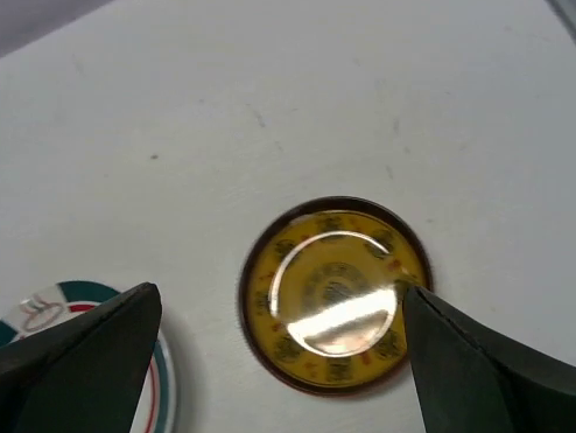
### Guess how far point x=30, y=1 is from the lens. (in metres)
Looks like 0.527 metres.

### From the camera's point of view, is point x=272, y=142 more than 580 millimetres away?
no

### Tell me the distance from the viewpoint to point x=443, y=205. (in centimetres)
Maybe 36.9 centimetres.

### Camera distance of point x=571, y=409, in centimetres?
Approximately 5.7 centimetres.

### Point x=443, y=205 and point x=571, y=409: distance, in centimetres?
I'd say 32.6 centimetres.

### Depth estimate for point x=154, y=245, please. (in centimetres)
Somewhere near 42.5 centimetres.

